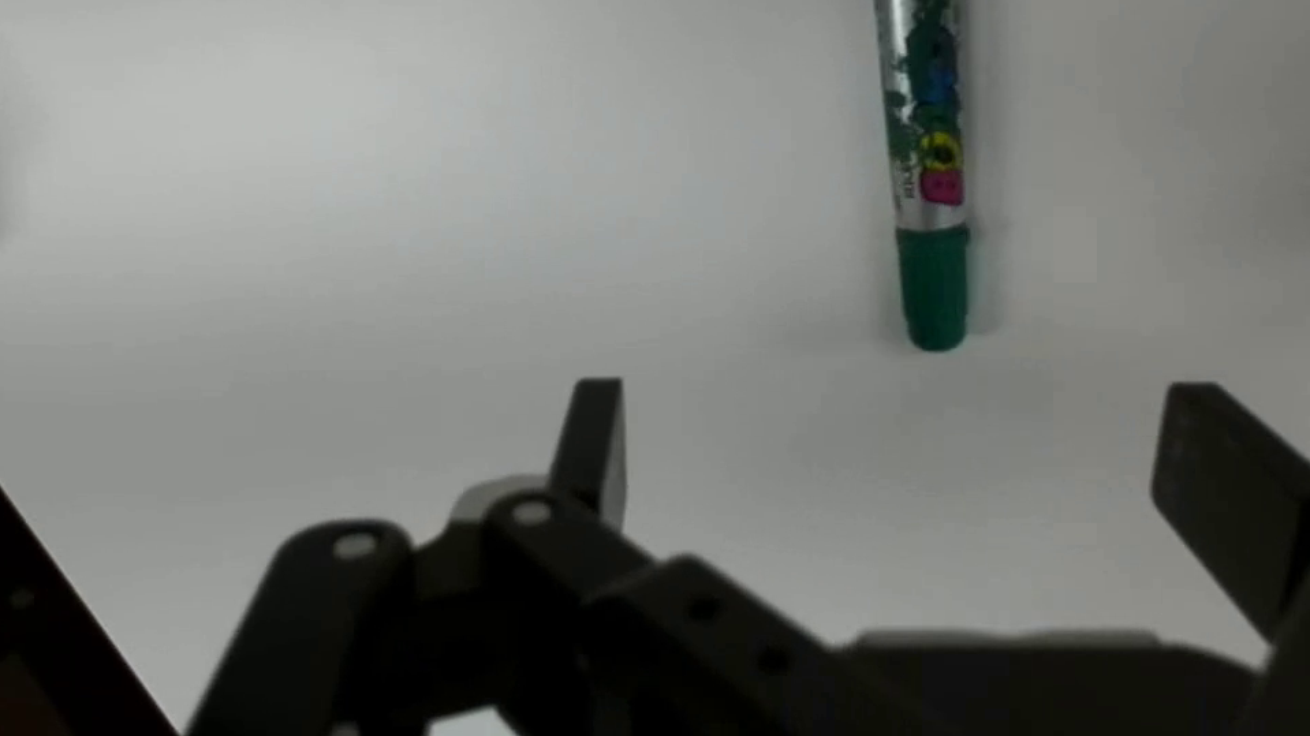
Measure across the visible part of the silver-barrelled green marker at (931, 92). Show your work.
Actual size ≈ 1.8 cm
Edge pixels: (883, 94), (962, 91)
Size in pixels = √((962 - 883)² + (94 - 91)²) = 79 px
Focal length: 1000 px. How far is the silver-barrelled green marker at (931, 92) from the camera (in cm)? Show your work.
Distance = focal length × actual size / size in pixels = 1000 × 1.8 / 79 = 22.8 cm
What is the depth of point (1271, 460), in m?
0.131
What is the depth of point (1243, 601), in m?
0.135
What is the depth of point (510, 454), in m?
0.333
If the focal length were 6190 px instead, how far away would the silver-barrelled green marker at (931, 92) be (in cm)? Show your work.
Distance = focal length × actual size / size in pixels = 6190 × 1.8 / 79 = 141.0 cm
